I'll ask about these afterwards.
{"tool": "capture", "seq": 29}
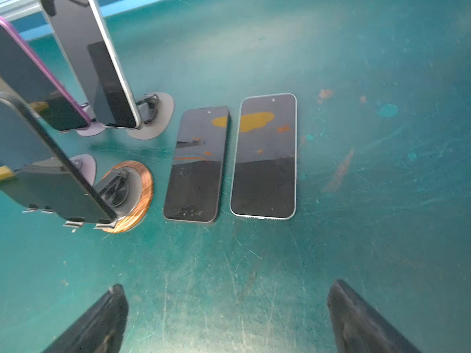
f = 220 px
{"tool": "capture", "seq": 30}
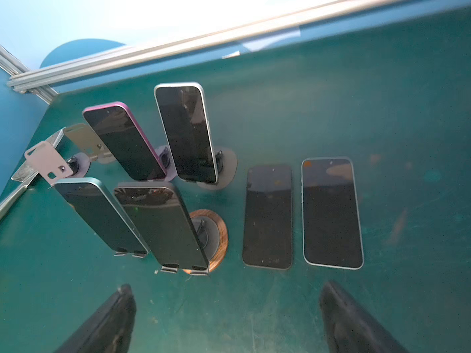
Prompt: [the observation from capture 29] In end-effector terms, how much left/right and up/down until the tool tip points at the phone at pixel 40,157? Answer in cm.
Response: The offset is 15.1 cm to the left and 1.0 cm up.

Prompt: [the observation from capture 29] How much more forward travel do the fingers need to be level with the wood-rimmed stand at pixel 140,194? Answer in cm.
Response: The wood-rimmed stand at pixel 140,194: 18.4 cm.

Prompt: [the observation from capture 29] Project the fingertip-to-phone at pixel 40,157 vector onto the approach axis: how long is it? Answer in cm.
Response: The phone at pixel 40,157: 11.1 cm.

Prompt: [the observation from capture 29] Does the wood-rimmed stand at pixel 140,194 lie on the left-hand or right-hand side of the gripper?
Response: It's left for the wood-rimmed stand at pixel 140,194.

